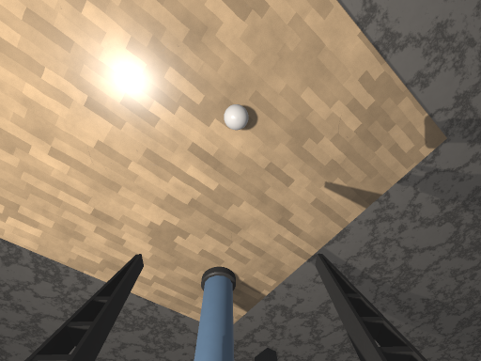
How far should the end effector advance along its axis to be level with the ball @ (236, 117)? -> 9.8 inches
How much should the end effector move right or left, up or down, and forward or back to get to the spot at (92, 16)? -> left: 8.2 inches, up: 8.1 inches, forward: 11.1 inches
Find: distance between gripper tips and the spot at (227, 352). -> 13.5 inches
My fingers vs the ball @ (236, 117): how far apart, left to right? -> right: 0.3 inches
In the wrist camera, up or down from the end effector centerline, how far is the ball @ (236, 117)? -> up: 2.5 inches
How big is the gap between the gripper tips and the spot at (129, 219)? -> 16.0 inches
